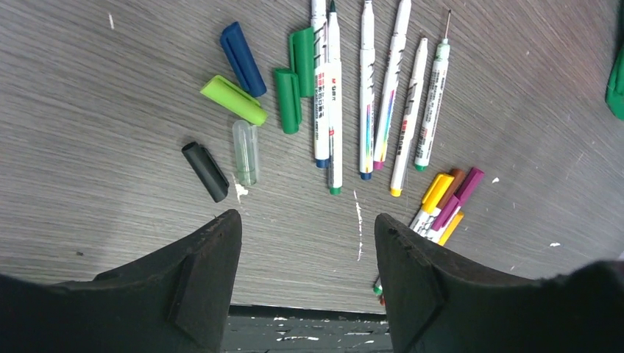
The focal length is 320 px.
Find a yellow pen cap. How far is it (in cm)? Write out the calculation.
Position in the image: (443, 180)
Opposite edges: (424, 210), (447, 174)
Span in the image = √((447 - 424)² + (210 - 174)²) = 43 px
Physical span ≈ 4.1 cm
Depth = focal length · physical span / span in the image = 320 · 4.1 / 43 = 30.5 cm
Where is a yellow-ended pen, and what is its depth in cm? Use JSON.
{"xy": [421, 223], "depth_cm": 31.1}
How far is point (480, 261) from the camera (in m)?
0.41
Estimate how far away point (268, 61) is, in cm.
19.6
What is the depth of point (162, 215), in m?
0.21
